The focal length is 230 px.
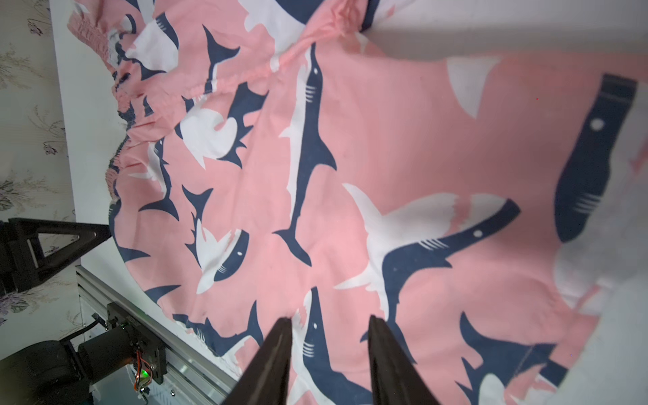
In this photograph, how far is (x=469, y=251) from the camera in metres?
0.139

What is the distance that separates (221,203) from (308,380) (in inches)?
7.27

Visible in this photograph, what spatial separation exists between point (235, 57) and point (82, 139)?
423mm

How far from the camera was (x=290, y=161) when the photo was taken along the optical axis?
189 mm

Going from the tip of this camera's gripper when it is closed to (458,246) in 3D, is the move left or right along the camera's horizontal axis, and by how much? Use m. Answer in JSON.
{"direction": "right", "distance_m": 0.083}

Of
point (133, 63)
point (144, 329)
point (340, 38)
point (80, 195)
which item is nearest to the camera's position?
point (340, 38)

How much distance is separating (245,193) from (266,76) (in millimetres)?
101

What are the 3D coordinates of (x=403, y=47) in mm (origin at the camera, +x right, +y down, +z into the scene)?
(49, -89, 140)

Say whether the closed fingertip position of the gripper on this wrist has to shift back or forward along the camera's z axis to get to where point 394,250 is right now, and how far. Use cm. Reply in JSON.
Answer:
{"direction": "forward", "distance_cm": 6.3}

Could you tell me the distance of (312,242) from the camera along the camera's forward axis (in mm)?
192

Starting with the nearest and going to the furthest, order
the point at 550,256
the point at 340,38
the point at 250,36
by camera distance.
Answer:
the point at 550,256, the point at 340,38, the point at 250,36

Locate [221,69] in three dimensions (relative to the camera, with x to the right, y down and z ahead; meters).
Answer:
(-0.096, -0.116, 0.214)

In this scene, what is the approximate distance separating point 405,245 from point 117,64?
428 millimetres

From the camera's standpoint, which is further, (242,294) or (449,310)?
(242,294)

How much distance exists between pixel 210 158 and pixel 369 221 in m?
0.180

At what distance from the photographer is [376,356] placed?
0.262 feet

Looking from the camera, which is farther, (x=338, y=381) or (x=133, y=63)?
(x=133, y=63)

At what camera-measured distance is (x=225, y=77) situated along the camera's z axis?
0.700 feet

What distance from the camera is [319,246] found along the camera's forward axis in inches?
7.45

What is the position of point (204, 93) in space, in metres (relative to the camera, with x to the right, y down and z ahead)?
(-0.121, -0.102, 0.231)

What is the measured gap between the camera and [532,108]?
0.385 ft

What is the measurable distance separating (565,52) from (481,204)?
3.03 inches

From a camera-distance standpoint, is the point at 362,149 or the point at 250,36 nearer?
the point at 362,149

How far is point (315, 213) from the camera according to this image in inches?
7.35

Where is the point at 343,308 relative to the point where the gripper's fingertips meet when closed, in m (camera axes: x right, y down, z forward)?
(0.016, 0.032, 0.092)

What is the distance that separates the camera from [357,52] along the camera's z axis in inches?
5.77

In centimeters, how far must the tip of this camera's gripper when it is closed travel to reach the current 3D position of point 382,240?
8.3
